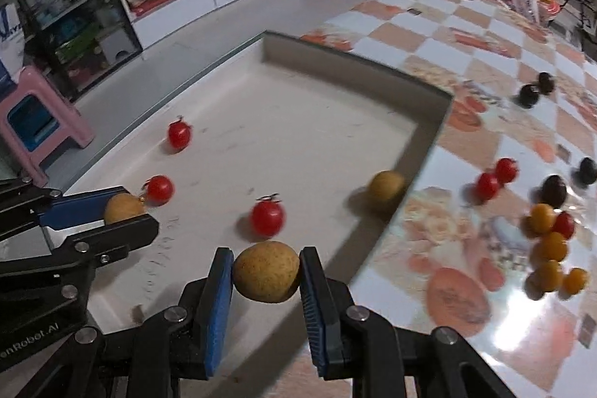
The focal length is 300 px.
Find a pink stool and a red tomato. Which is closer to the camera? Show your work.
Pink stool: at (34, 85), depth ≈ 89.9 cm
Red tomato: at (267, 215), depth ≈ 17.7 cm
Compare the depths: 17.7 < 89.9
Answer: red tomato
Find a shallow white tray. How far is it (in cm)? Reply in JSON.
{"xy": [292, 118], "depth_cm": 25.5}
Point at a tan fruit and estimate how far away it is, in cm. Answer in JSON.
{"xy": [265, 268], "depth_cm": 10.5}
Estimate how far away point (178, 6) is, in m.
1.509
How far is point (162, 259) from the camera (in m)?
0.190
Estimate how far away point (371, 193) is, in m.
0.181
